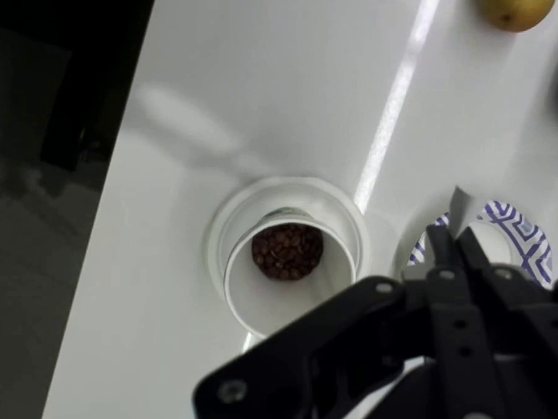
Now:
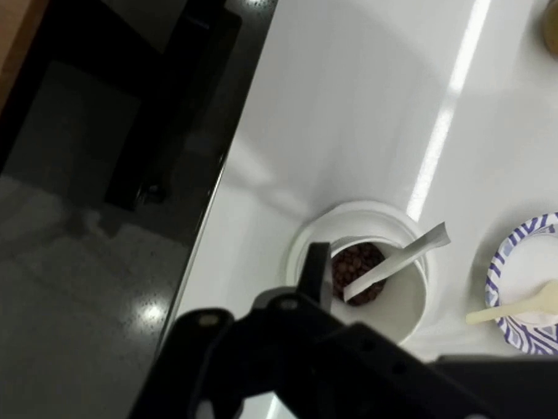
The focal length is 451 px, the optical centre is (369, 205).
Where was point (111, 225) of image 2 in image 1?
[53, 184]
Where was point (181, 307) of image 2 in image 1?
[74, 301]
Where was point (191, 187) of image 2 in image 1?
hidden
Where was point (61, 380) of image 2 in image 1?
[12, 341]
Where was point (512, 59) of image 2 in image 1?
[443, 29]
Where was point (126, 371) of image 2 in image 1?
hidden
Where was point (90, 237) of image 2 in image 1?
[31, 196]
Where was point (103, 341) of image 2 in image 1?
[54, 302]
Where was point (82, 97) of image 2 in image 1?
[10, 43]
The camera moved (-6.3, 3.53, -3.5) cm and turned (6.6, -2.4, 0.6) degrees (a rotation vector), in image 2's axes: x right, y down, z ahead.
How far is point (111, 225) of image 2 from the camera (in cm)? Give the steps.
In image 1: (53, 184)
Lens distortion: small
Without the rotation = (53, 184) rotated by (-6.6, 2.4, -0.6) degrees = (80, 239)
Disparity in x = 80 - 111 = -31 px
Pixels from centre = 80 - 369 = -289 px
Depth = (focal length · move right - pixels from centre · move ahead) / disparity = (451 · (-6.3) - (-289) · (-3.5)) / (-31) = (-2841.3 - 1011.5) / (-31) = -3852.8 / (-31) = 124.3 cm
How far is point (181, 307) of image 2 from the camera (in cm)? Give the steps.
In image 1: (74, 301)
Lens distortion: small
Without the rotation = (74, 301) rotated by (-6.6, 2.4, -0.6) degrees = (93, 357)
Disparity in x = 93 - 181 = -88 px
Pixels from centre = 93 - 369 = -276 px
Depth = (focal length · move right - pixels from centre · move ahead) / disparity = (451 · (-6.3) - (-276) · (-3.5)) / (-88) = (-2841.3 - 966) / (-88) = -3807.3 / (-88) = 43.3 cm
